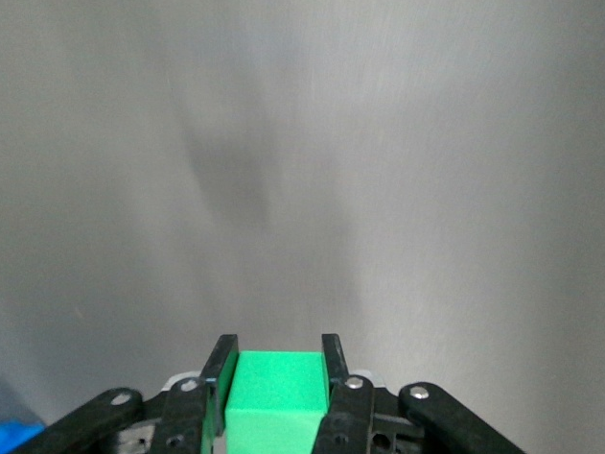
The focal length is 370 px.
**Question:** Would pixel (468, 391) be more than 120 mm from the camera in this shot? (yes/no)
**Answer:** Yes

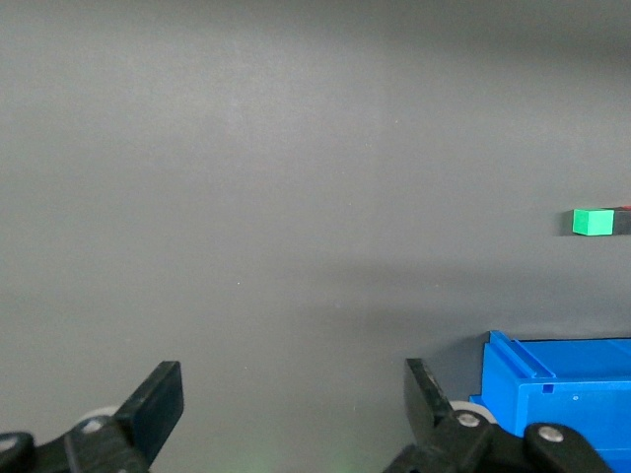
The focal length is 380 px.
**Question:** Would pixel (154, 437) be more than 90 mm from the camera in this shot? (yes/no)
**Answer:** Yes

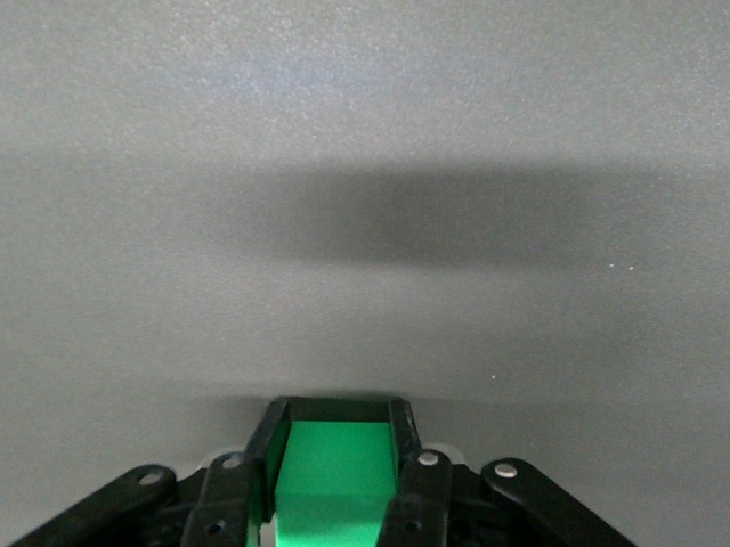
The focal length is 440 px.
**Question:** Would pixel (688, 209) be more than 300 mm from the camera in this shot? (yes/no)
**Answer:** No

